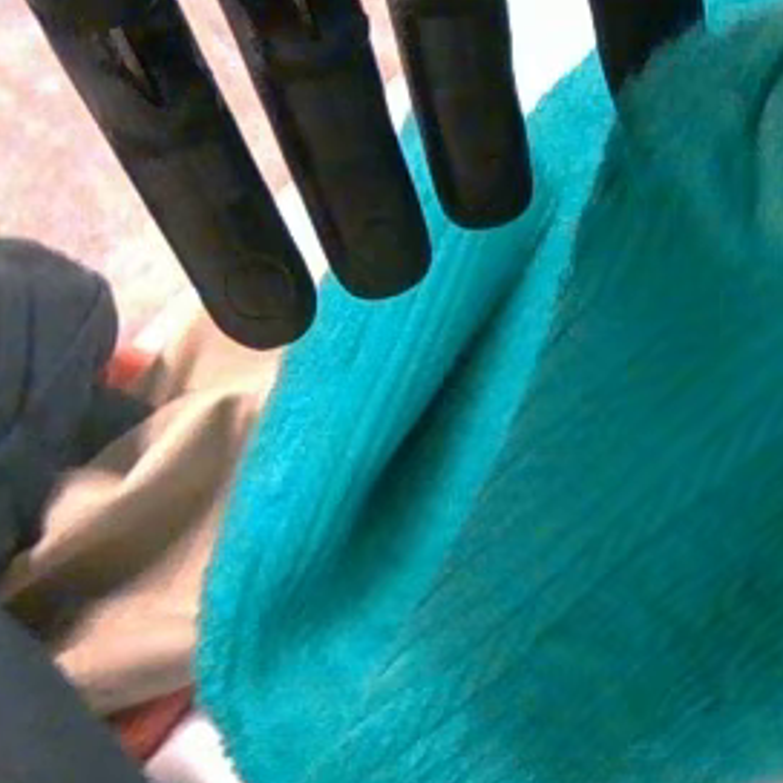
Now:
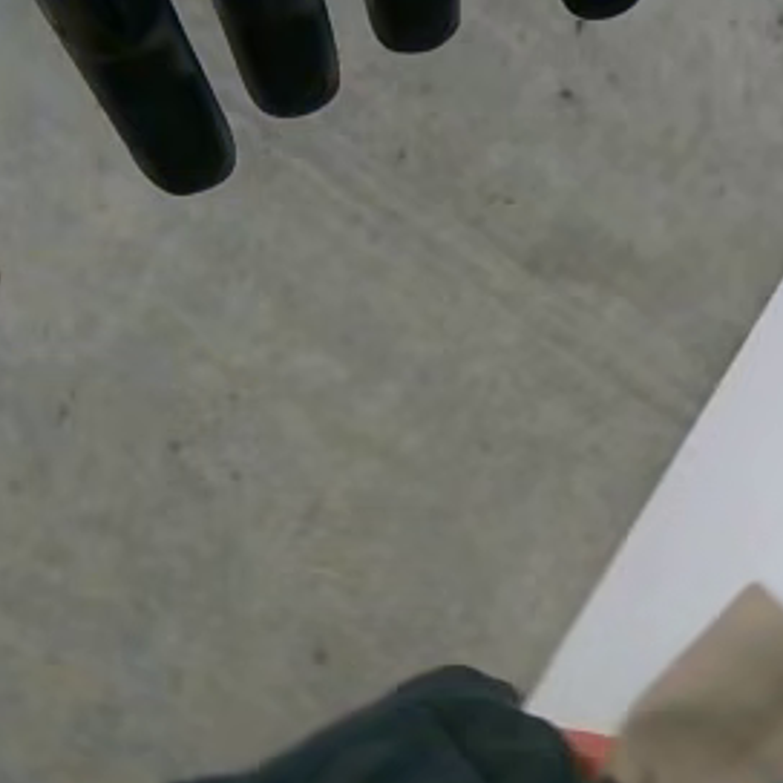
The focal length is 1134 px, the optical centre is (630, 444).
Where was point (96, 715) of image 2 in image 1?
out of view
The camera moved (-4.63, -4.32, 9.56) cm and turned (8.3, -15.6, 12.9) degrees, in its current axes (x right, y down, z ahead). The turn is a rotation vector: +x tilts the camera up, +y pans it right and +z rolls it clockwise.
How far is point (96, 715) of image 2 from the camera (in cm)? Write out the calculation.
Match in image 1: out of view, so can't triangulate
Depth ~ 51.7 cm
